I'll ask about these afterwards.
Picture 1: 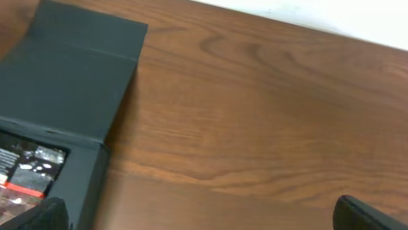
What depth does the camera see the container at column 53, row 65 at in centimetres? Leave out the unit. 44.9
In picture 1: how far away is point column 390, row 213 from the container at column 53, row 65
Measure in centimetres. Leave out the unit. 63.7
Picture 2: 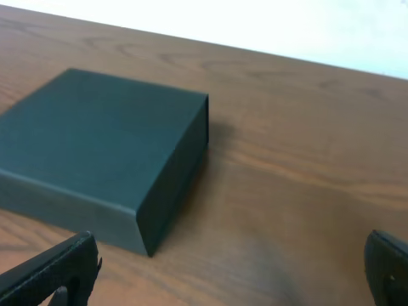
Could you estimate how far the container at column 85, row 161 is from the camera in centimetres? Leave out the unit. 26.5
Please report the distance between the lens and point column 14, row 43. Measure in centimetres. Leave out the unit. 64.2
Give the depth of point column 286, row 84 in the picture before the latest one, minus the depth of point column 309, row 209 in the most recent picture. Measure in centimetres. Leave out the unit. 22.4
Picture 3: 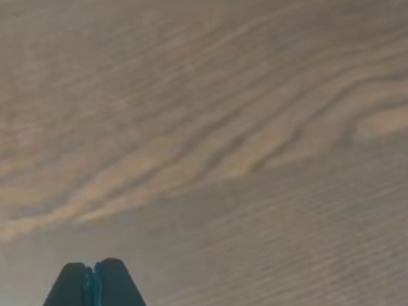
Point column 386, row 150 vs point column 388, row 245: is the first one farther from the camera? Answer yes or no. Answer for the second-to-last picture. yes
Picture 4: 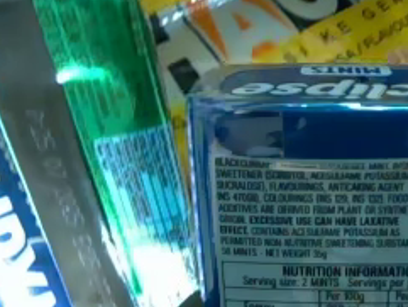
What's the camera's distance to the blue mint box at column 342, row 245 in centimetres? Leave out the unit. 6.8
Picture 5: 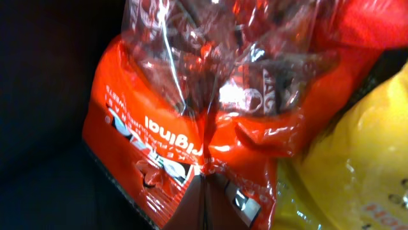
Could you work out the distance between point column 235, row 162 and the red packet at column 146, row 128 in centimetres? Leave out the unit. 4.2
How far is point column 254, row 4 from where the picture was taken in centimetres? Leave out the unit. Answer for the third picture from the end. 46.6
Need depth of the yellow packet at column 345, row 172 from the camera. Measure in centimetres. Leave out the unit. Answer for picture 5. 7.1
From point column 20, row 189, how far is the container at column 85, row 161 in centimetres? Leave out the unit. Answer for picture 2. 6.3
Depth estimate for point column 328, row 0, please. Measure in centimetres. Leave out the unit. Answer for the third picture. 47.1
